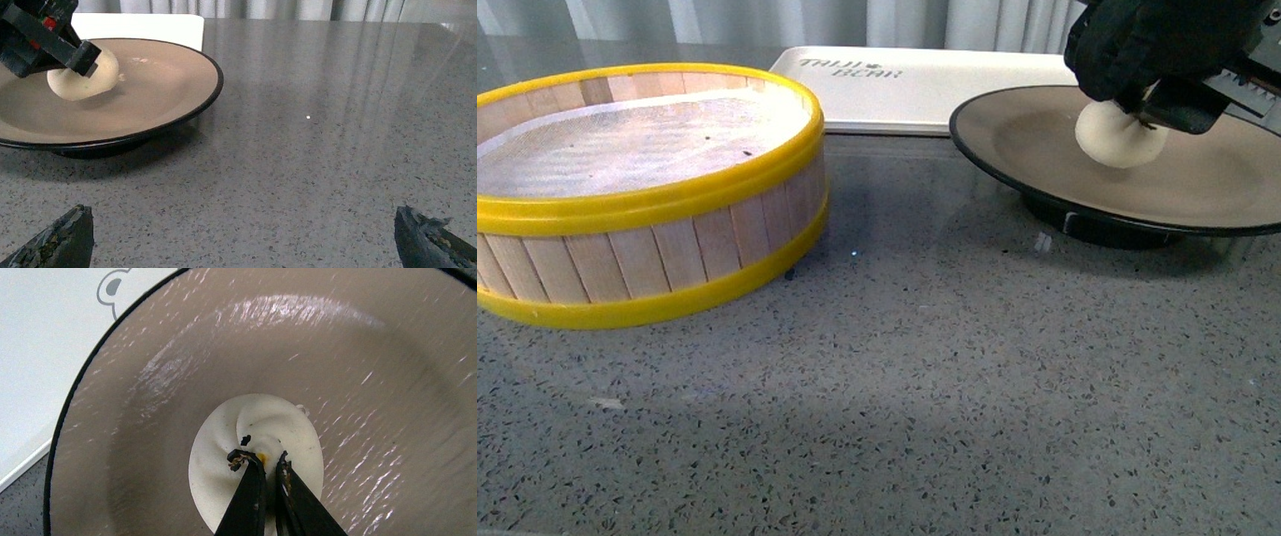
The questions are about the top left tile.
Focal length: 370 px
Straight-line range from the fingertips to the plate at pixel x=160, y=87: 275 mm.
